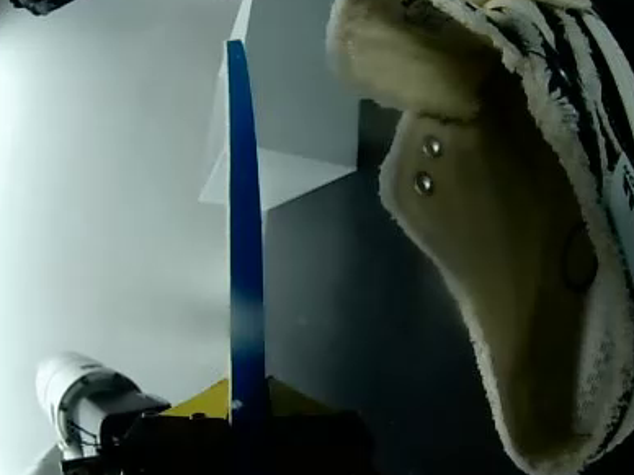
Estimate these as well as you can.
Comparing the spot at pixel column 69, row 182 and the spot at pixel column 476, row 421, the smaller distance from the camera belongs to the spot at pixel column 476, row 421.
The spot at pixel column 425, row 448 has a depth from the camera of 205 millimeters.
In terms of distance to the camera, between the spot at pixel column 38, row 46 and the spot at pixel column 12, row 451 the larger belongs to the spot at pixel column 38, row 46.
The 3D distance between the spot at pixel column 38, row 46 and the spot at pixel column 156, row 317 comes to 1618 millimeters.
